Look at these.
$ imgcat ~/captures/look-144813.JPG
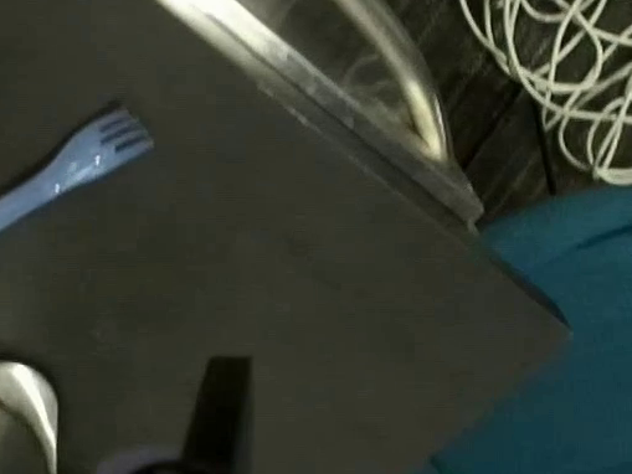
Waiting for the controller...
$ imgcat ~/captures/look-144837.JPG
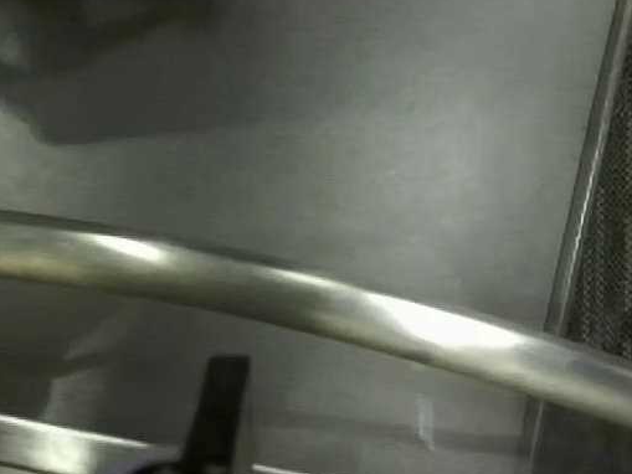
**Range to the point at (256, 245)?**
Roughly 1.070 meters.

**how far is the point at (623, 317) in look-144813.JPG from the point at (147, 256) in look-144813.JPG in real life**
It's about 0.794 meters.

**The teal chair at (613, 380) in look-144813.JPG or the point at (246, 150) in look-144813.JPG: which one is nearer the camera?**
The point at (246, 150) in look-144813.JPG is nearer the lens.

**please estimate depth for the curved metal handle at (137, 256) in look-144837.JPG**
Somewhere near 0.317 meters.

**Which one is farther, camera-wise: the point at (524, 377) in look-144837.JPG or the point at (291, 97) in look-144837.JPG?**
The farther one is the point at (291, 97) in look-144837.JPG.

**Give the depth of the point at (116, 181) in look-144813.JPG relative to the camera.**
About 0.493 meters.

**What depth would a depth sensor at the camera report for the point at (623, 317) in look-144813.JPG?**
Roughly 1.141 meters.

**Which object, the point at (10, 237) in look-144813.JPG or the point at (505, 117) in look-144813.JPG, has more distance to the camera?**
Looks like the point at (505, 117) in look-144813.JPG.

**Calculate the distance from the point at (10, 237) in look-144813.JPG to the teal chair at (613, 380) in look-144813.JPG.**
My estimate is 0.914 meters.

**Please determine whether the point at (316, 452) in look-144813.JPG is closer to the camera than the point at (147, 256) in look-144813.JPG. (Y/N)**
N

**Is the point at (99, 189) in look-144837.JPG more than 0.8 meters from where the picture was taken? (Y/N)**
Y

